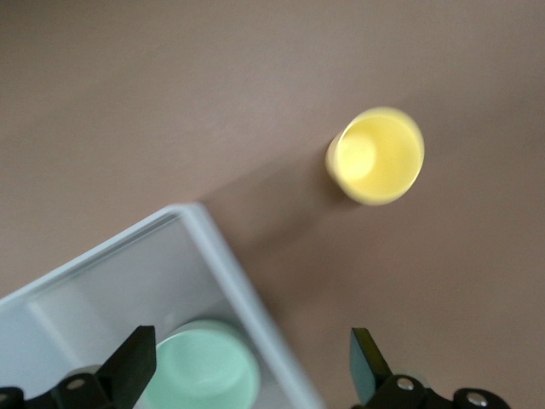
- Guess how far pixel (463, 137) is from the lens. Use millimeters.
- 361 mm
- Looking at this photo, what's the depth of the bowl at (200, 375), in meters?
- 0.385 m
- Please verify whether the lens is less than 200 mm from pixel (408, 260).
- nope
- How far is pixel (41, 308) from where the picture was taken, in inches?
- 14.3 in
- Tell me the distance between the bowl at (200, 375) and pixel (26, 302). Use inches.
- 8.2 in
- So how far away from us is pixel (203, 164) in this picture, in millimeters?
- 349 mm
